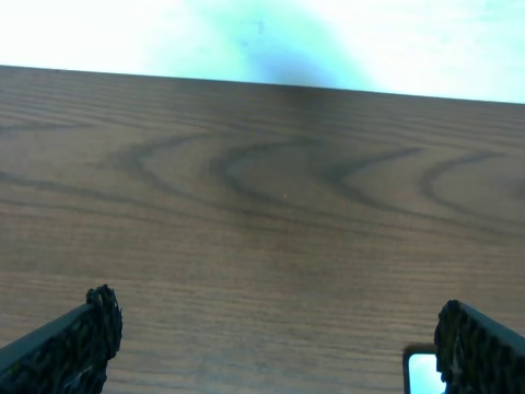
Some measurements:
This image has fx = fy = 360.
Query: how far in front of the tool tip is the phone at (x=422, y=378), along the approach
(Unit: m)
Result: 0.118
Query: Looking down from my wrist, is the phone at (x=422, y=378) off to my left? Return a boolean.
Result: False
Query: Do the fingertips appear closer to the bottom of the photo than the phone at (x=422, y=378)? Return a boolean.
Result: False
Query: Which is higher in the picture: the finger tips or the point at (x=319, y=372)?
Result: The finger tips
